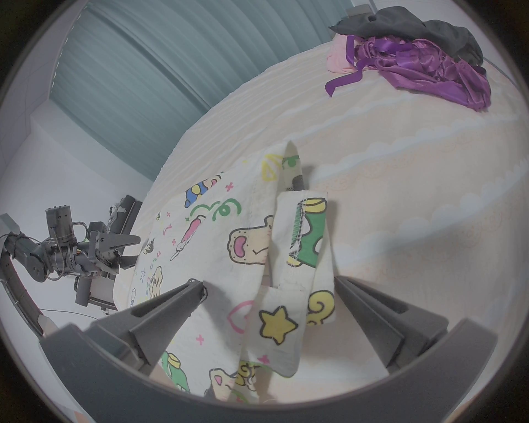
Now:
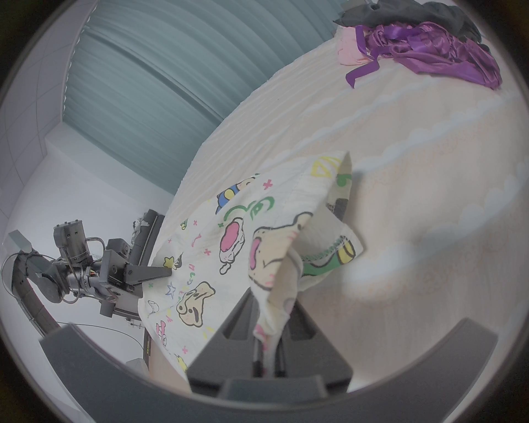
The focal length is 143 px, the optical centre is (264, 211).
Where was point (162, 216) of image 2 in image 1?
[139, 202]
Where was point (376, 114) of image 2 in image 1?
[344, 125]
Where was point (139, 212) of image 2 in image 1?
[116, 198]
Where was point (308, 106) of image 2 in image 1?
[286, 109]
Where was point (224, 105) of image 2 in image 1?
[213, 94]
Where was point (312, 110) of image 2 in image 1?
[288, 114]
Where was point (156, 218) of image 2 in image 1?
[133, 205]
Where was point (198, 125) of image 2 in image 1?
[184, 111]
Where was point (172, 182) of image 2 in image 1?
[151, 167]
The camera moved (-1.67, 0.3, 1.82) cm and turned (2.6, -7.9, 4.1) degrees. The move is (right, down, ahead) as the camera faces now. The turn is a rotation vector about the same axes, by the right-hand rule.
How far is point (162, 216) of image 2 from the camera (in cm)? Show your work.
Match in image 1: (139, 202)
Lens distortion: too large to triangulate
Depth: about 197.9 cm
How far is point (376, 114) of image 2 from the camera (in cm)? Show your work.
Match in image 1: (344, 125)
Lens distortion: too large to triangulate
Depth: about 10.8 cm
